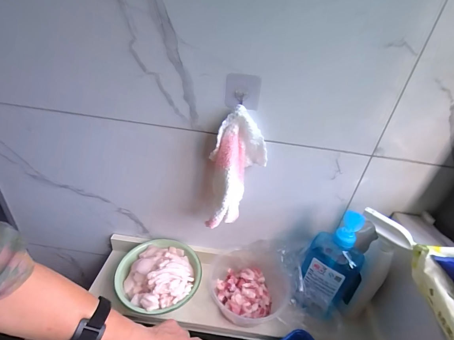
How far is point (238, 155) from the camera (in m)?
0.407
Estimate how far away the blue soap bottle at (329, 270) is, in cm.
50.5
